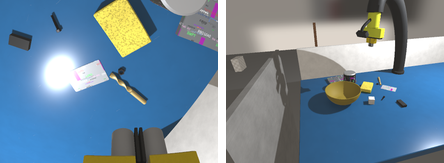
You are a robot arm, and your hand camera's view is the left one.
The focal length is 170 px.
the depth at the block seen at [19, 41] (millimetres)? 317 millimetres
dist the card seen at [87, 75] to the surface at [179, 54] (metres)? 0.21 metres
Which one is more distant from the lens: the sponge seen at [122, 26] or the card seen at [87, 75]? the card
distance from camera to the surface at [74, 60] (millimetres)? 354 millimetres
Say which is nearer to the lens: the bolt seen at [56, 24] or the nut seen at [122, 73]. the bolt
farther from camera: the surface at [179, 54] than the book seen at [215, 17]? yes
